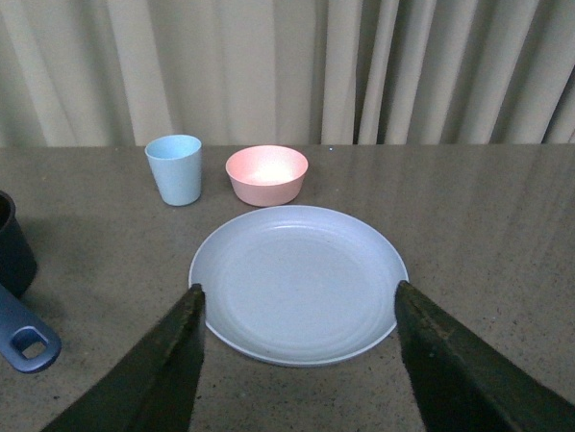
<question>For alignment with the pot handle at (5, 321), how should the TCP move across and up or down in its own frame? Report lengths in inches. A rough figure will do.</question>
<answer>left: 8 inches and down: 5 inches</answer>
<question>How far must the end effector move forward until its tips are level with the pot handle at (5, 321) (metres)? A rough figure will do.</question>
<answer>0.11 metres</answer>
